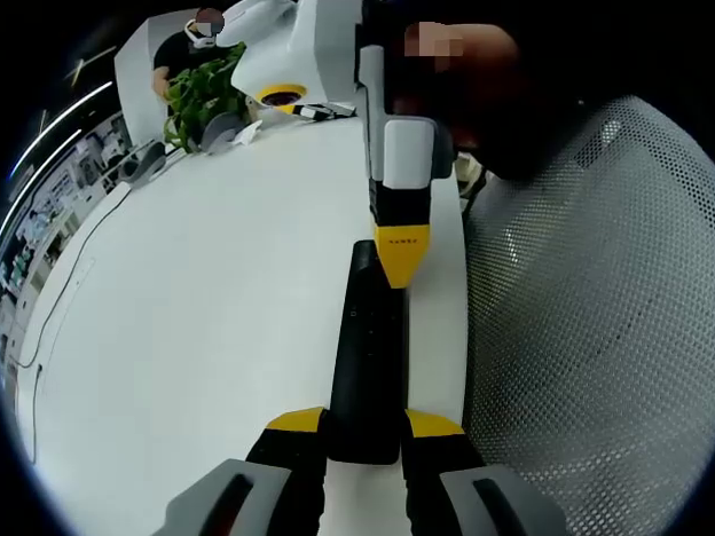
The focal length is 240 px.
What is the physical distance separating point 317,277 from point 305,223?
0.070m

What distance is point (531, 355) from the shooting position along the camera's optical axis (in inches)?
3.85

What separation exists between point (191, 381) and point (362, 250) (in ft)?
0.524

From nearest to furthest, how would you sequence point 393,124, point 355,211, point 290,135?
point 393,124 → point 355,211 → point 290,135

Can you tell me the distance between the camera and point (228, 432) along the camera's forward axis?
10.6cm

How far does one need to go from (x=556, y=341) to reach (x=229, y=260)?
24.7 centimetres

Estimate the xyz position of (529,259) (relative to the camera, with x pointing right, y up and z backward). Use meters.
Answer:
(0.106, 0.008, -0.122)

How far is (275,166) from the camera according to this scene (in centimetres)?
32.6

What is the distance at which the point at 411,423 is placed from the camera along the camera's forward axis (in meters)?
0.084

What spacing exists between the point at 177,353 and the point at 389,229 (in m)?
0.177

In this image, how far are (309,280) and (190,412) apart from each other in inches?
5.25

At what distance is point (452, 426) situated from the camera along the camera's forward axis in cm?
7.6

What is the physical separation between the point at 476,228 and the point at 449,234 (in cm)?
2.5

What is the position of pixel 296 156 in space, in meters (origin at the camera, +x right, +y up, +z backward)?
(-0.097, 0.178, -0.346)

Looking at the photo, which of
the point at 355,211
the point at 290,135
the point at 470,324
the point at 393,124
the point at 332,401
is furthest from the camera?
the point at 290,135

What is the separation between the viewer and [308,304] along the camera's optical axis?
16.5 centimetres

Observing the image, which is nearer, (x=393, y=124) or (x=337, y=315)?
(x=393, y=124)

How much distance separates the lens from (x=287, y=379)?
13.0cm

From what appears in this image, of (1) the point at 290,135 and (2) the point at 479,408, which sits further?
(1) the point at 290,135

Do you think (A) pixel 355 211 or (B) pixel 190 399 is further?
(A) pixel 355 211

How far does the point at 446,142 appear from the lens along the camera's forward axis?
0.302 feet

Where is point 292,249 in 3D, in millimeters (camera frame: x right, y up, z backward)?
(-56, 17, -203)

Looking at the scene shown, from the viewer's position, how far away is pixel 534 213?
12.5 centimetres
